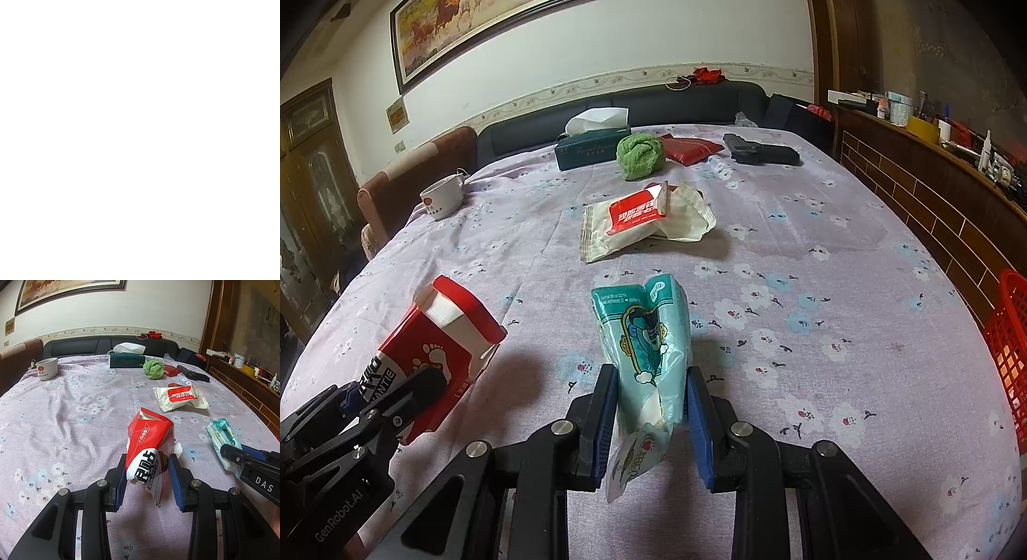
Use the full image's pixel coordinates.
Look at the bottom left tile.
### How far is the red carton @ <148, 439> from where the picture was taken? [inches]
4.1 inches.

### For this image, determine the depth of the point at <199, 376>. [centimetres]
50.3 centimetres.

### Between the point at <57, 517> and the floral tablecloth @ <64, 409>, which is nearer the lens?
The point at <57, 517>.

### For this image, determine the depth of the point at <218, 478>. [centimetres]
15.0 centimetres.

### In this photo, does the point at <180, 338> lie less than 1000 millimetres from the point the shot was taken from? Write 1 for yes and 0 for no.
0

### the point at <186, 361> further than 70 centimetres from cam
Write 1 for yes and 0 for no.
1

